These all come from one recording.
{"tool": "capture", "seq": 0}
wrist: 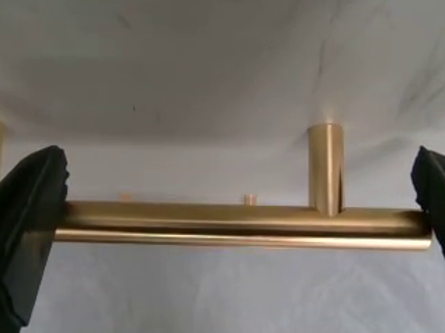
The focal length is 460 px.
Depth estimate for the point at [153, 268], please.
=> 52.2 cm
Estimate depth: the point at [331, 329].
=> 51.8 cm
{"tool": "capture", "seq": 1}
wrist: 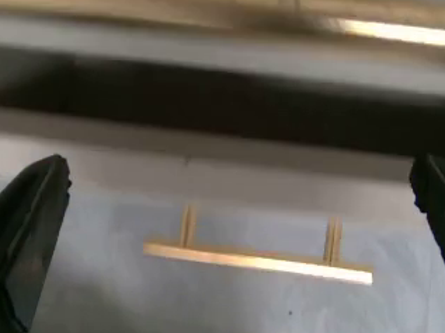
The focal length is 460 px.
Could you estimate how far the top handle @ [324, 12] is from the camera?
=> 10.3 cm
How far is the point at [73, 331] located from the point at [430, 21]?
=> 73.0 cm
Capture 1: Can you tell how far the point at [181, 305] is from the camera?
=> 70.5 cm
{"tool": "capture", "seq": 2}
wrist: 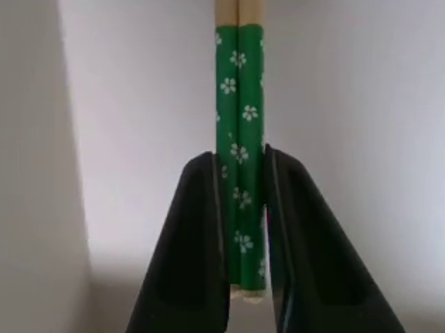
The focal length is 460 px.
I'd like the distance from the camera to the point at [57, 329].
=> 24.3 cm
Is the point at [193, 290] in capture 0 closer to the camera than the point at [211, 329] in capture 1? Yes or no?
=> yes
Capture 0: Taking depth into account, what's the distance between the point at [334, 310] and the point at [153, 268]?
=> 21.2 cm
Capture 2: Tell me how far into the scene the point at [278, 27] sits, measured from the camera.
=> 21.4 cm
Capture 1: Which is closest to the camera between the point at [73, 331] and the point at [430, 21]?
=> the point at [430, 21]
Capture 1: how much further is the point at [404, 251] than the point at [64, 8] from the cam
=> 60.1 cm
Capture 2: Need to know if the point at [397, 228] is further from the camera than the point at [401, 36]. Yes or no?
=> yes
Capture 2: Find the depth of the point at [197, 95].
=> 23.0 cm
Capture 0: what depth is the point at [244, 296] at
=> 51.9 cm
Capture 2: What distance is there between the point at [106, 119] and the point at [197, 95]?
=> 5.1 cm
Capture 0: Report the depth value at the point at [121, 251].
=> 52.4 cm
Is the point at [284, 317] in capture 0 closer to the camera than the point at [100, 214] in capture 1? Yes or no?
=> yes
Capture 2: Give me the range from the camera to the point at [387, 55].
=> 22.1 cm
